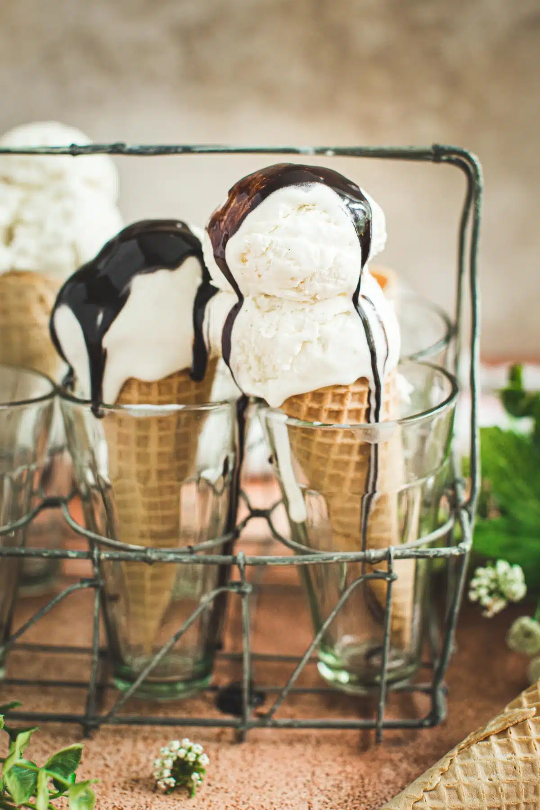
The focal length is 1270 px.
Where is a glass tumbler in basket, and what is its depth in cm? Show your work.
Location: (366, 518)
Endpoints: (354, 690), (402, 364)
Span in the image = sqrt((402 - 354)^2 + (690 - 364)^2) = 330 px
Real span ≈ 12.5 cm
Distance from the camera = focal length * real span / span in the image = 1270 * 12.5 / 330 = 48.1 cm
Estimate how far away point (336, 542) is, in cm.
47.9
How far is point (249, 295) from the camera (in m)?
0.45
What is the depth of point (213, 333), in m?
0.47
